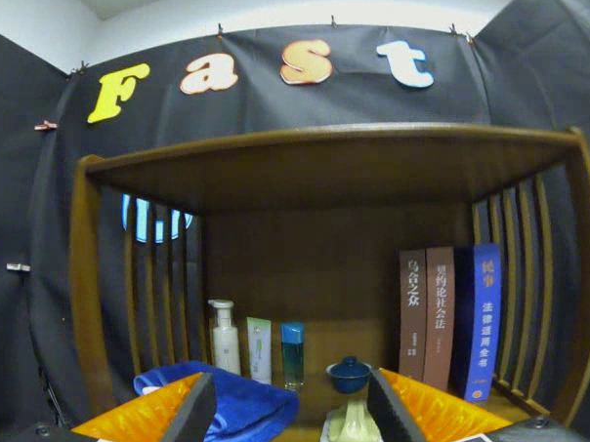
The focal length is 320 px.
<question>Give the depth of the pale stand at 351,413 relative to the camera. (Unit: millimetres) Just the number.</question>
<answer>288</answer>
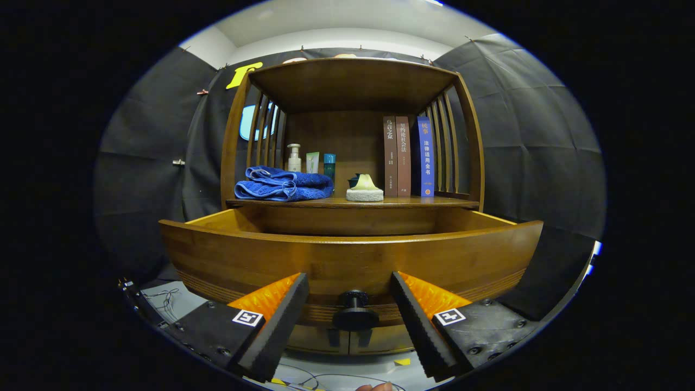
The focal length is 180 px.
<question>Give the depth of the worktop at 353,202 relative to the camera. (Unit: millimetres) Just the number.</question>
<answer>307</answer>
